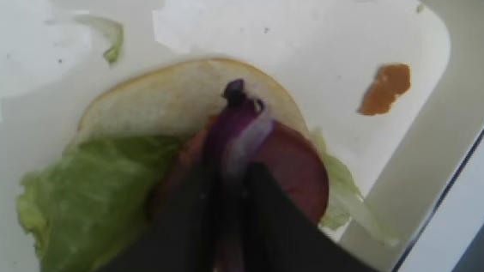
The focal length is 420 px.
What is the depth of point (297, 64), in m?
0.16
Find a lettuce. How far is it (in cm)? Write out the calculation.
Pixel: (81, 206)
Edge pixels: (34, 237), (173, 160)
Apparent span = √((173 − 34)² + (237 − 160)²) = 159 px
True span ≈ 4.7 cm
Distance from the camera = focal length × true span ÷ apparent span = 420 × 4.7 ÷ 159 = 12.4 cm
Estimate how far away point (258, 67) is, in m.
0.16
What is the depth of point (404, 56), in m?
0.17
